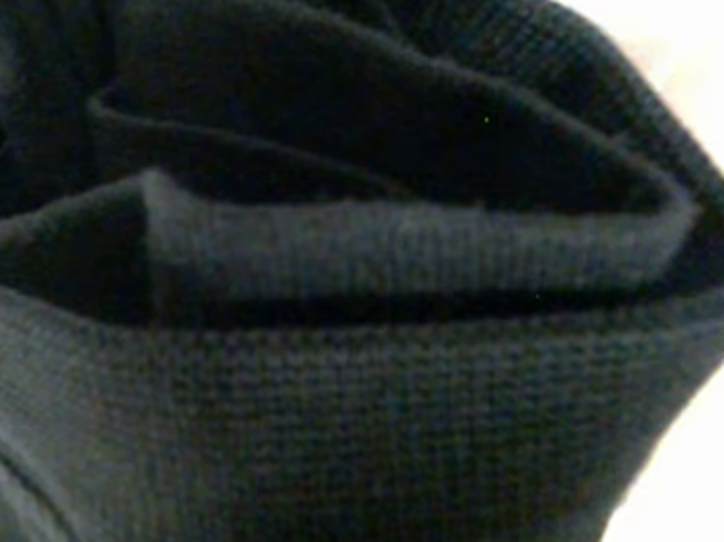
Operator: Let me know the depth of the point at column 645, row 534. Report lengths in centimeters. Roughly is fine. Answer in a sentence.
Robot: Relative to the camera, the point at column 645, row 534 sits at a depth of 22 cm.
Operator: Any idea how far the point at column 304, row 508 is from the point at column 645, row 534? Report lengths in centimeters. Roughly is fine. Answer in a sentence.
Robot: A string stretched from the point at column 304, row 508 to the point at column 645, row 534 would measure 19 cm.
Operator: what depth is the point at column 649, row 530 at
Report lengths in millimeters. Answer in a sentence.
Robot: In camera coordinates, the point at column 649, row 530 has a depth of 219 mm.
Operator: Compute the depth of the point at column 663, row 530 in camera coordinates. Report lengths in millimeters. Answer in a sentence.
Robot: The z-distance from the camera to the point at column 663, row 530 is 218 mm.
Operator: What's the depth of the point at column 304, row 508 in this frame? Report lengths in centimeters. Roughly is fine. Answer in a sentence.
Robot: The point at column 304, row 508 lies at roughly 6 cm from the camera.
